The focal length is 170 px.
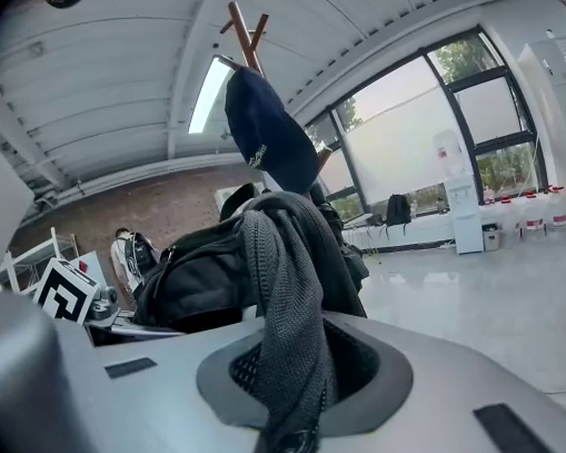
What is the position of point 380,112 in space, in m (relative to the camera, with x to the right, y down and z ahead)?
(1.317, -1.634, 1.859)

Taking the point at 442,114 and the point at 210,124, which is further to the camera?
the point at 210,124

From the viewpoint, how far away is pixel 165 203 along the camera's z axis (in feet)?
8.736

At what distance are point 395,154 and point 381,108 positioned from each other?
69.6cm

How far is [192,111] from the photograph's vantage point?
1.633 meters

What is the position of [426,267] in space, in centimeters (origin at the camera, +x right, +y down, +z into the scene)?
(141.5, 41.3, 127.7)

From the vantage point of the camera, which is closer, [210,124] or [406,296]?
[406,296]

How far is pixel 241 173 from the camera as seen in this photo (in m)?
3.421

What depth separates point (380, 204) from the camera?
225.0cm

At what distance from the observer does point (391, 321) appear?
35.99 inches

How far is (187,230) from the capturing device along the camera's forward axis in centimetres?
278.8

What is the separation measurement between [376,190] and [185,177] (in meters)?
3.247

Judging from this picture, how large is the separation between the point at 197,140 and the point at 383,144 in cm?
300.9

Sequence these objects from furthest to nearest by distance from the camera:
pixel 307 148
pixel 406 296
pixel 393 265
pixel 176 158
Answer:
pixel 176 158 → pixel 393 265 → pixel 406 296 → pixel 307 148

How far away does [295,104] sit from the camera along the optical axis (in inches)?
96.83

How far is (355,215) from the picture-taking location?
2666 mm

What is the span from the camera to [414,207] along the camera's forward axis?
1884mm

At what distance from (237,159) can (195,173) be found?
842 mm

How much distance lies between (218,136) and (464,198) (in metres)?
3.669

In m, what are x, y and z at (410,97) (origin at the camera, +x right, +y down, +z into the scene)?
(1.575, -1.720, 1.476)

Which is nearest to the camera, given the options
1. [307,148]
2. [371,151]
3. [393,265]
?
[307,148]

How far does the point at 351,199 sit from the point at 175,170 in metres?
3.083
